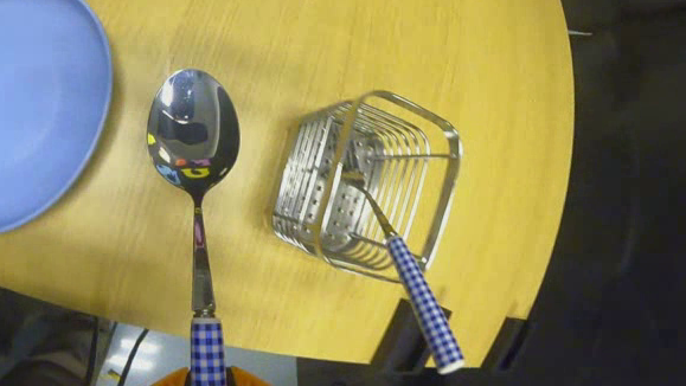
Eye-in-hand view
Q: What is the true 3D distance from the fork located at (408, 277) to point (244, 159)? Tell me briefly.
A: Roughly 14.4 centimetres in a straight line.
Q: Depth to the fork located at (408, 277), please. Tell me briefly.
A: Looks like 19.8 centimetres.
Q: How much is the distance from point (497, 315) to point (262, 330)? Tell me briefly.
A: I'd say 28.9 centimetres.
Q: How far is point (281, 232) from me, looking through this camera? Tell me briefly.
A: Estimated at 26.9 centimetres.
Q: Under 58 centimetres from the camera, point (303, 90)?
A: yes
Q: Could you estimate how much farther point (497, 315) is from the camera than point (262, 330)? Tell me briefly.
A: Depth difference is 13.7 centimetres.
